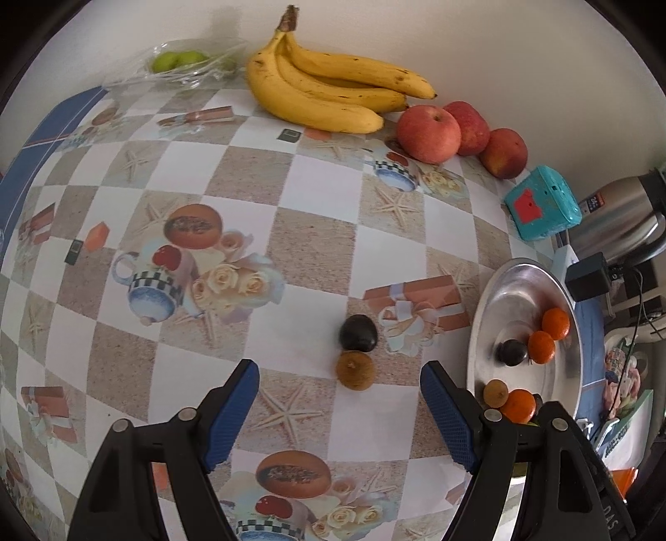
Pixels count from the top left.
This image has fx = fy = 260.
open gripper how much for the dark plum? Measure in centimetres.
2.6 centimeters
Determine whether the brown kiwi or the teal box is closer to the camera.
It's the brown kiwi.
distance from camera to the dark plum? Measure in centimetres.
I'd estimate 16.6 centimeters.
